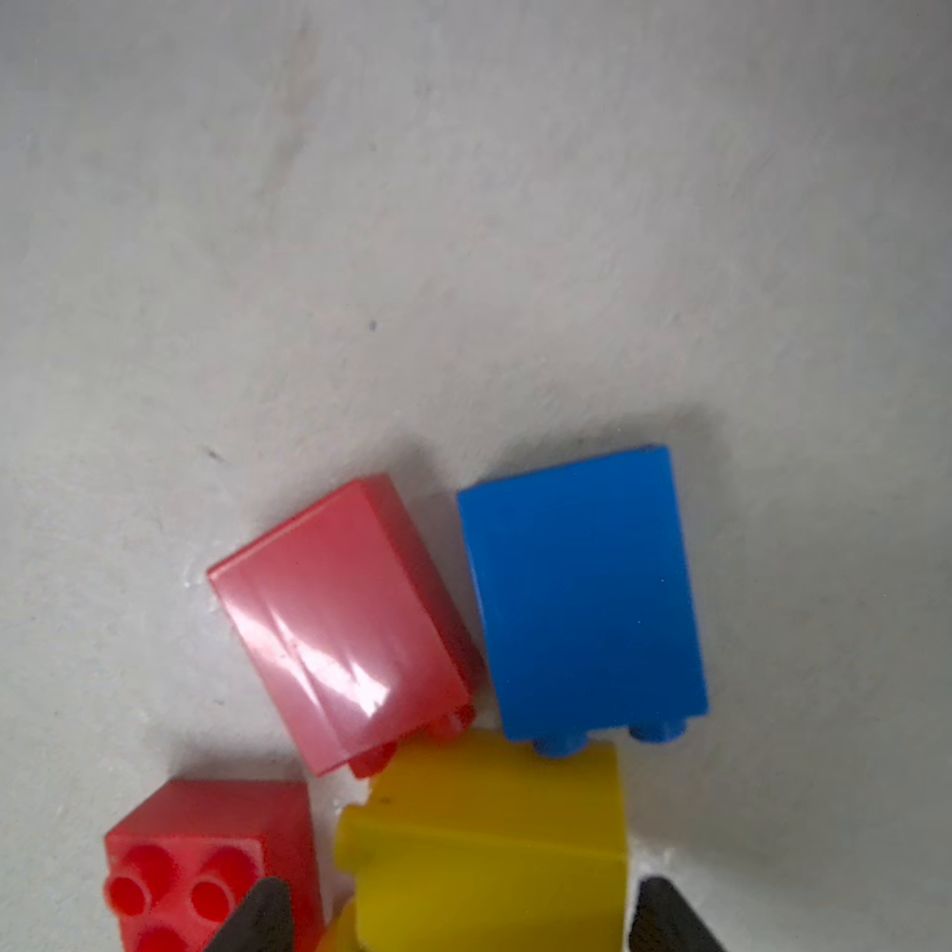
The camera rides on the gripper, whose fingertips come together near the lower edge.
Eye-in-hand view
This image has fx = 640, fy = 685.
Question: Relative move from jaws to the blue brick at <588, 590>?
A. 2.1 cm left / 3.8 cm down / 2.6 cm forward
B. 2.1 cm right / 3.8 cm down / 2.6 cm forward
C. 2.1 cm right / 3.8 cm up / 2.6 cm forward
D. 2.1 cm left / 3.8 cm up / 2.6 cm forward
Answer: C

Question: Suppose you drive the end effector forward by 1.6 cm. Would you still come up short of the red brick at <342, 621>?
A. Yes
B. No
Answer: A

Question: In this wrist-cam shot, is the red brick at <342, 621> right of the fingers?
A. Yes
B. No
Answer: B

Question: What two moves in the plane perpendicular to the gripper's axis would put the TCP in line with the yellow brick at <488, 905> in centimetres?
Answer: 0.5 cm right / 0.3 cm up

Question: Quick one: depth of the yellow brick at <488, 905>?
A. 9.4 cm
B. 20.2 cm
Answer: A

